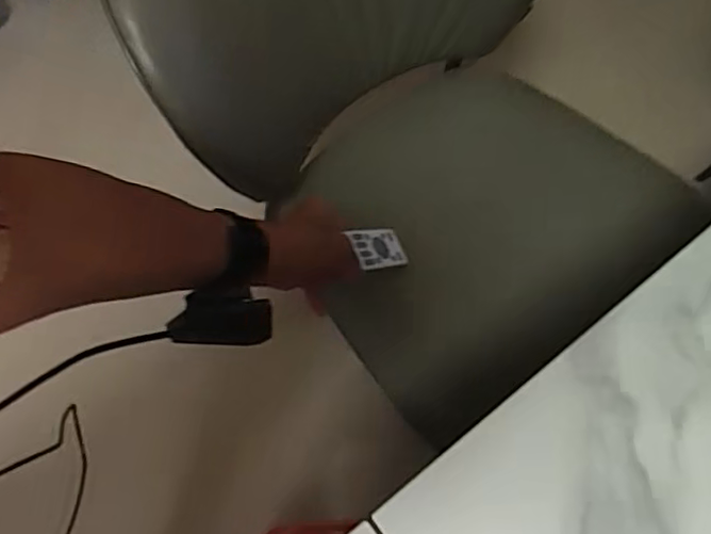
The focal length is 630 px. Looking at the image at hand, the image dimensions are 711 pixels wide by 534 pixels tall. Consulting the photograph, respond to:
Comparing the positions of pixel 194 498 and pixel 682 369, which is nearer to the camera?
pixel 682 369

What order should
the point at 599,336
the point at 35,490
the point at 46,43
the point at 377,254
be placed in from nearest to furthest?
the point at 599,336 < the point at 377,254 < the point at 35,490 < the point at 46,43

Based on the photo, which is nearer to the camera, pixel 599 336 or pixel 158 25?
pixel 599 336

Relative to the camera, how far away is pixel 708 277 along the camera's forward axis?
374 millimetres

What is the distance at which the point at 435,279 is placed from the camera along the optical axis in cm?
79.7

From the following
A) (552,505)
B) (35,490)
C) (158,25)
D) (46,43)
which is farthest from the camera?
(46,43)

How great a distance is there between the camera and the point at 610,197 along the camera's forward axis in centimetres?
71.6

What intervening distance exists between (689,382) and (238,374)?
0.628m

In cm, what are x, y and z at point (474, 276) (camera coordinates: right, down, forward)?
(14.9, 1.2, 78.5)

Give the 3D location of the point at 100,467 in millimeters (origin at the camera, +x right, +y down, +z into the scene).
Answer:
(-322, 254, 838)

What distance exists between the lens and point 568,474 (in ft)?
1.113

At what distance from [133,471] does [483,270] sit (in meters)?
0.519

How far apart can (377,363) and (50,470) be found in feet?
1.364

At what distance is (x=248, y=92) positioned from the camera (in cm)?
61.2

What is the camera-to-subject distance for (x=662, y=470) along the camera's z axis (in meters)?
0.337

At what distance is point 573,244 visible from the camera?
0.744 m

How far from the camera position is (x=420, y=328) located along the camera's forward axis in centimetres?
80.4

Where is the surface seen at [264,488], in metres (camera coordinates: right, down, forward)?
(-0.121, 0.297, 0.865)

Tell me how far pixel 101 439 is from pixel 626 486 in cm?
70.0

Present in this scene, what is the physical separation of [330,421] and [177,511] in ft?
0.738

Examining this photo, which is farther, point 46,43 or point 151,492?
point 46,43

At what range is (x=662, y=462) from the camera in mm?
338

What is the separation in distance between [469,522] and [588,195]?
1.626ft
